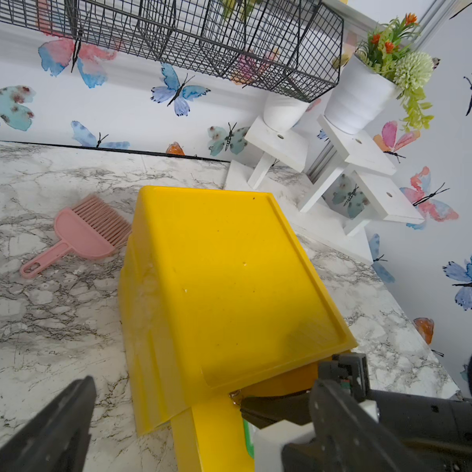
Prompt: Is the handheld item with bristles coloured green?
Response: No, it is pink.

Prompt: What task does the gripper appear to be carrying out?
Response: It appears to be handling or holding a yellow box-like container on the marble-patterned surface.

Prompt: Would the gripper still be short of the pink brush at (86,237) after advancing 50 cm in the direction it points?
Response: no

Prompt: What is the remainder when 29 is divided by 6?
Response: The remainder is 5, because 6 multiplied by 4 is 24.

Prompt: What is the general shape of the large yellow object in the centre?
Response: It is box-shaped, with a flat, roughly rectangular face on top.

